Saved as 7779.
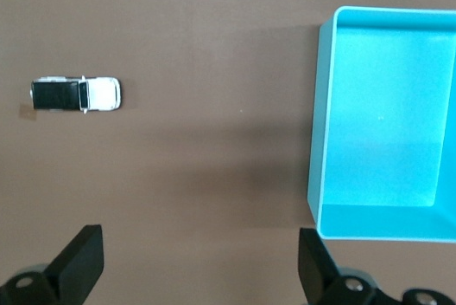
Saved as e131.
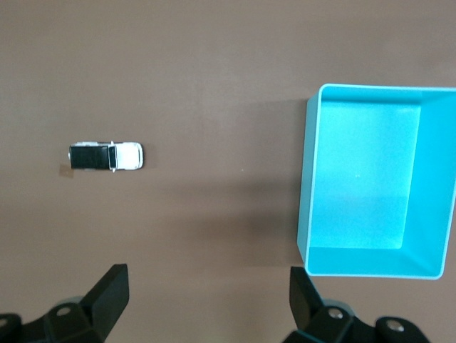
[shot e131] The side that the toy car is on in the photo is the left.
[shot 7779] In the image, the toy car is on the left.
